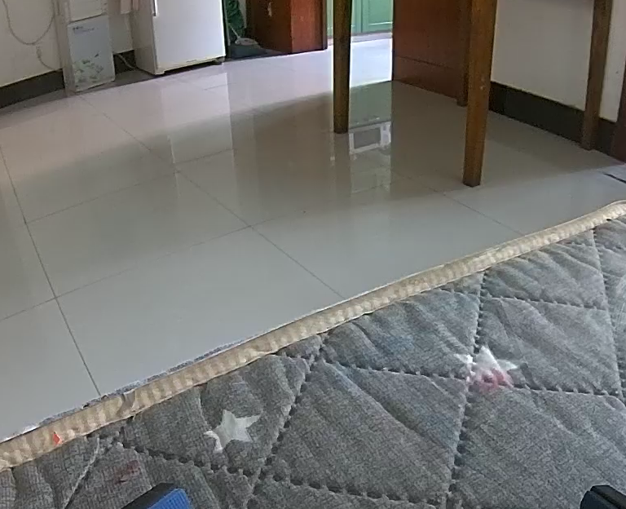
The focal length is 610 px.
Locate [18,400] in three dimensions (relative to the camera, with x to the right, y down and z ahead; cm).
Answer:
(-66.5, 29.5, 123.7)

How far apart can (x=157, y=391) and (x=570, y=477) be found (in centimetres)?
13.5

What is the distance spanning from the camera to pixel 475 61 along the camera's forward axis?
1.799 m

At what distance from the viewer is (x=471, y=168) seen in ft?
6.621

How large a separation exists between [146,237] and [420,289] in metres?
1.710

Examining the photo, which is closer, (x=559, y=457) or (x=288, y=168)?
(x=559, y=457)

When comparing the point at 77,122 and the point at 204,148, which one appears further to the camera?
the point at 77,122

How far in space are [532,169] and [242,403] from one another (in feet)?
7.197

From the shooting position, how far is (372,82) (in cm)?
334.7

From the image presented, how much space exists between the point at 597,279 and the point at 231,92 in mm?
3267

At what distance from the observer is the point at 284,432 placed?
0.590 feet

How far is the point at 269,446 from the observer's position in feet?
0.574

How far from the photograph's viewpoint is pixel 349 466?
0.545 ft

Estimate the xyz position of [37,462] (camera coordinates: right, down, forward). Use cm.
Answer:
(-9.0, 6.2, 17.4)

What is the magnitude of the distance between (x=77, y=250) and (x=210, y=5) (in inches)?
108.76

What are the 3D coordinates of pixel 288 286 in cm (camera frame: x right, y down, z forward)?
(-6.3, 8.0, 155.1)

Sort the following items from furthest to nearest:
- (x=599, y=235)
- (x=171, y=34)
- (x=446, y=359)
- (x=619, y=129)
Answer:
1. (x=171, y=34)
2. (x=619, y=129)
3. (x=599, y=235)
4. (x=446, y=359)

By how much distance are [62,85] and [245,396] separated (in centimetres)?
447.6

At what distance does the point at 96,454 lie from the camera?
176 millimetres

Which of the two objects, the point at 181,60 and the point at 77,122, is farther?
the point at 181,60

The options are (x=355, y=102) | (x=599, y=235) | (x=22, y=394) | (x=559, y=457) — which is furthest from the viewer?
(x=355, y=102)

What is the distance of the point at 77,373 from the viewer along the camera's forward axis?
1.304 m

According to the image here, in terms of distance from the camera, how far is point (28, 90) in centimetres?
401.6
